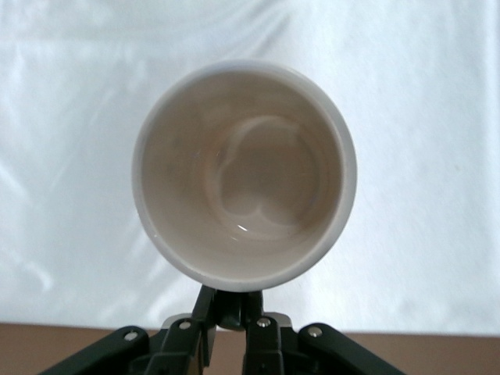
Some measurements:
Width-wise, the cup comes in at 10.3 cm.
